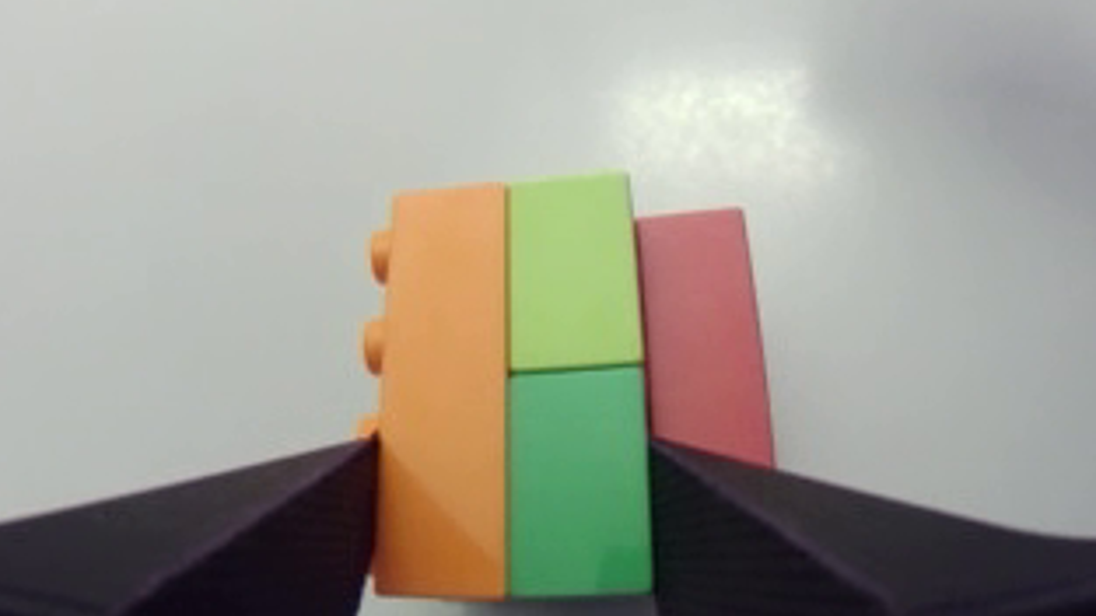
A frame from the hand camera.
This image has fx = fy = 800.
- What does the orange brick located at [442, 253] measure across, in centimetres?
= 1.7
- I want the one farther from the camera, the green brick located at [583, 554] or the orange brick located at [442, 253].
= orange brick
